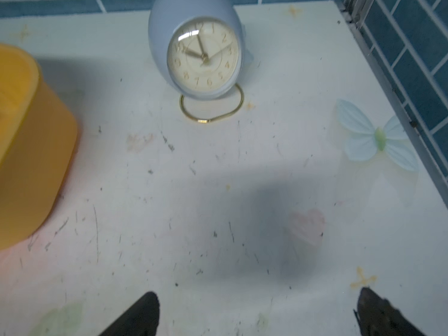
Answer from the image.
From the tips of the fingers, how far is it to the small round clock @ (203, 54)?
0.189 m
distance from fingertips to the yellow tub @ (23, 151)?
0.192 m
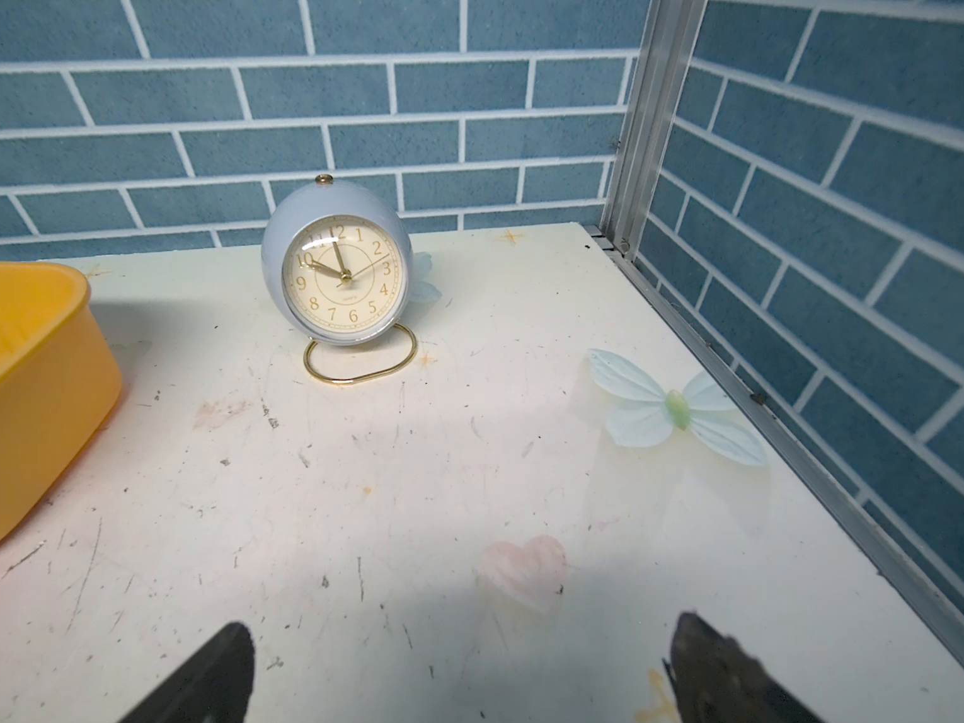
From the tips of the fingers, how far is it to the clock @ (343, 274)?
0.195 m
